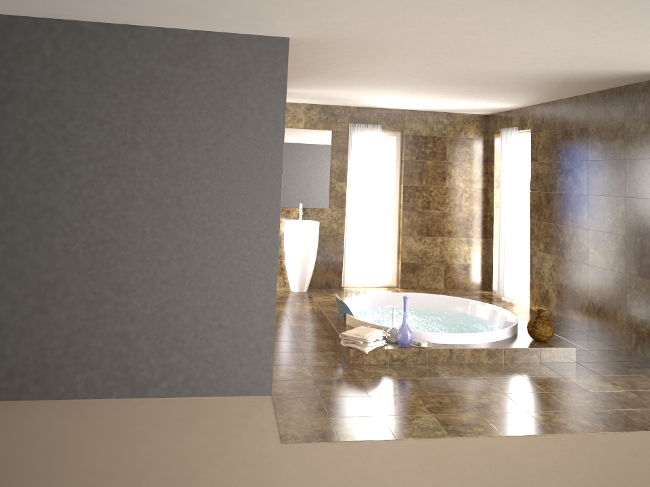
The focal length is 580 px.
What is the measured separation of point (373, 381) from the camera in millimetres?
4683

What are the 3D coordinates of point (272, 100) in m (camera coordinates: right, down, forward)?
(-0.37, -1.01, 4.07)

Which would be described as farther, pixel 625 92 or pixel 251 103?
pixel 625 92

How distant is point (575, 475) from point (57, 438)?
9.19 feet

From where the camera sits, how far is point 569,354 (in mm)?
5356

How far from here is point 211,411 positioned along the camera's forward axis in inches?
158

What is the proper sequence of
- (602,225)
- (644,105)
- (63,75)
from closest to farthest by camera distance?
(63,75), (644,105), (602,225)

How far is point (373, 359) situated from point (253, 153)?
2.03 meters

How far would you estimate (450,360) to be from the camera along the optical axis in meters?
5.18

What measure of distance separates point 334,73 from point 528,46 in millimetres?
1994

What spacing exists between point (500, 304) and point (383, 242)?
11.7ft

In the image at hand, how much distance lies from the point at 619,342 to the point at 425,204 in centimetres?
320

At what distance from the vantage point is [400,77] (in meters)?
5.50

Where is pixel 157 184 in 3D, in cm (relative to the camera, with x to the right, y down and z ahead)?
(-115, -40, 401)

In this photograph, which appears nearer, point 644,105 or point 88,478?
point 88,478

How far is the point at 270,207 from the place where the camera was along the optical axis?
4159 mm

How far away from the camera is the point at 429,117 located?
26.9 feet

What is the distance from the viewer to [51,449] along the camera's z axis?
3.42 m

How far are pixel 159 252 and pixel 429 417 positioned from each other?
2056mm

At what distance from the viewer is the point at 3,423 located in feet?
12.2

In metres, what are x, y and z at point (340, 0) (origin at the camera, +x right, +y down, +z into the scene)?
(0.09, -1.35, 3.09)

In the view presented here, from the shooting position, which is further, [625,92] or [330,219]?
[330,219]

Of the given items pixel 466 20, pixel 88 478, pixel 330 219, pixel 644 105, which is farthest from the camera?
pixel 330 219
